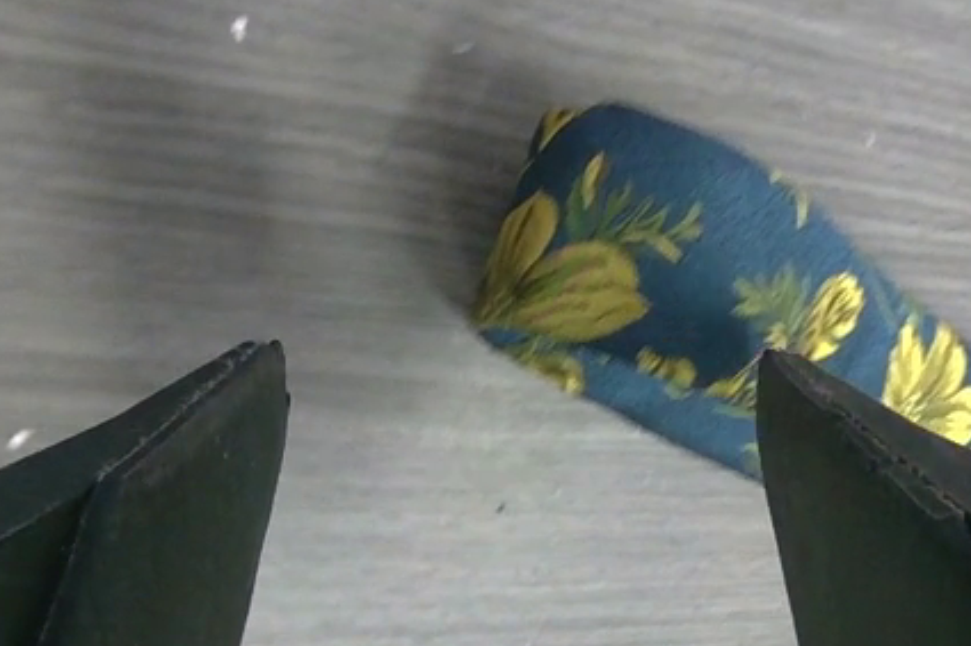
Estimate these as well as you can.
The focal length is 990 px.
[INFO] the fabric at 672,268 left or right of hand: right
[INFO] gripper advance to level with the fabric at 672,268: 1 centimeter
